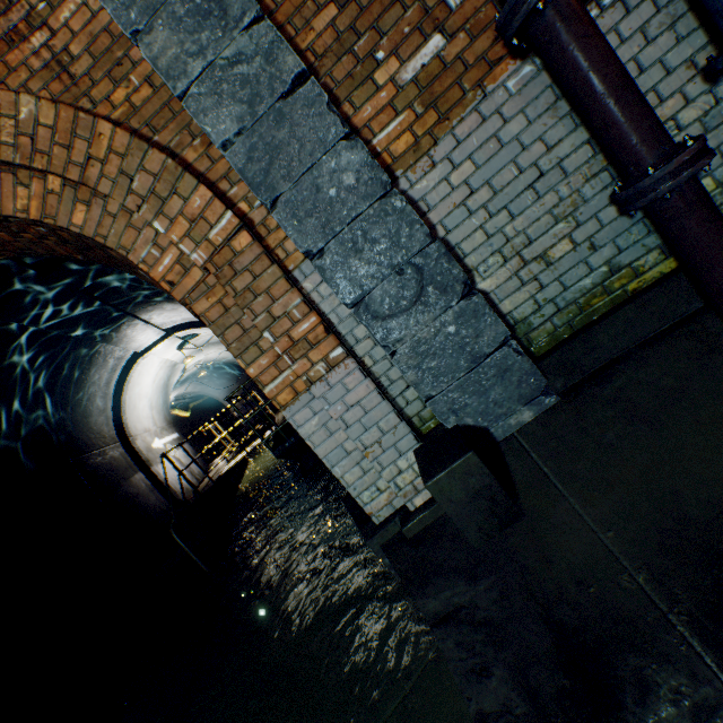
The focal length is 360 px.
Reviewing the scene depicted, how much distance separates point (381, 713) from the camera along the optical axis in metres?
1.92

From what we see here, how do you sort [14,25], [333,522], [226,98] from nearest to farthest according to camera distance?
[226,98], [14,25], [333,522]

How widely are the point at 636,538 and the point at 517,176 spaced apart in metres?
1.96

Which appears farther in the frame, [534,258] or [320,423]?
[320,423]

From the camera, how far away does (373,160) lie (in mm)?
2064

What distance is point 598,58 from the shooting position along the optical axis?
1604mm

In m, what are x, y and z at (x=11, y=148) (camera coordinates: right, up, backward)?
(-2.09, 1.27, -2.16)

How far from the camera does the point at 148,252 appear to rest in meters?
2.39

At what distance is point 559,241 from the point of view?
219 centimetres

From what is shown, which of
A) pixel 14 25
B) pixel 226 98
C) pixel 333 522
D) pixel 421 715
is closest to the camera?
pixel 421 715

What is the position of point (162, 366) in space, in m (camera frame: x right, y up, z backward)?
(-6.67, -0.17, -12.09)

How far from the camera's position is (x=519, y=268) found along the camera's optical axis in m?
2.27

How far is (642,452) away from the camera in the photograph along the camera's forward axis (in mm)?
1792

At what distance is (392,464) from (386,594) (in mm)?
996

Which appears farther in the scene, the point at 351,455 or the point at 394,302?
the point at 351,455

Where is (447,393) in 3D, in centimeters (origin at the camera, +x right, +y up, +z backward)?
(54, -20, -228)

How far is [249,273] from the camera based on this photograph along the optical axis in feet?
7.52

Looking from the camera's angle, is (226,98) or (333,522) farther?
(333,522)

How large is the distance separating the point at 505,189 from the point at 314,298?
1.35 meters

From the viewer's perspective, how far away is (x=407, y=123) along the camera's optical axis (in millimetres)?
2172

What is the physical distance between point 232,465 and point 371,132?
354 inches

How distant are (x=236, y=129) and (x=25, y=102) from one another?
1.27m

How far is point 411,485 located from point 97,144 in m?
2.90
